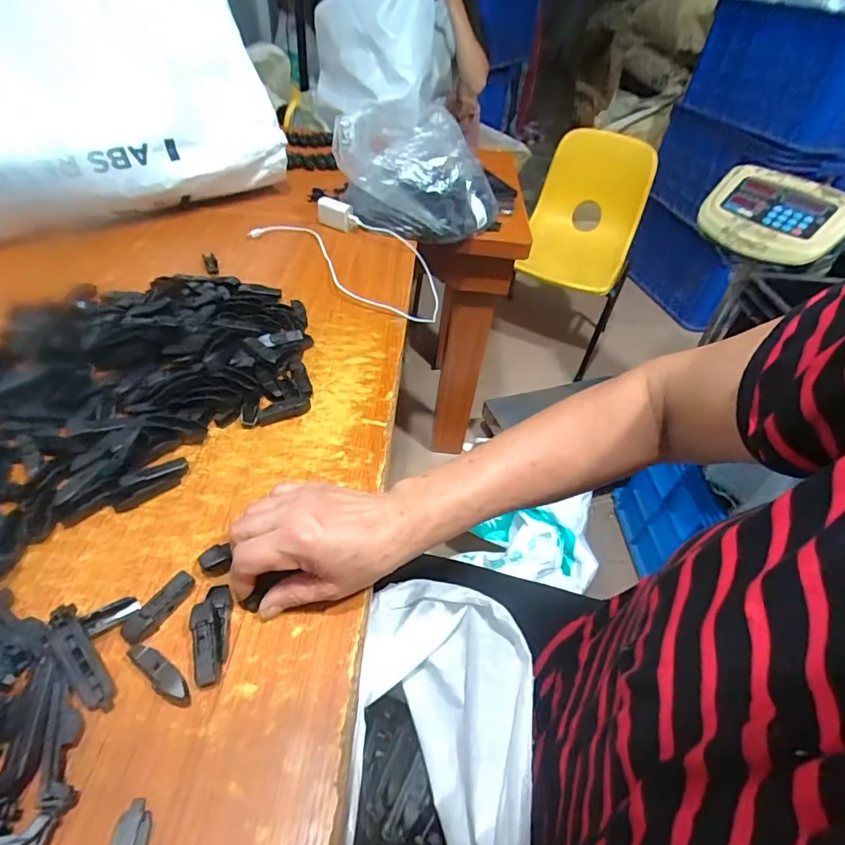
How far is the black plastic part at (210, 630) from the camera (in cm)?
33.3
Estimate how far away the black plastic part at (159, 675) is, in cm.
31.5
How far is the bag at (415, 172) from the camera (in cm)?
77.4
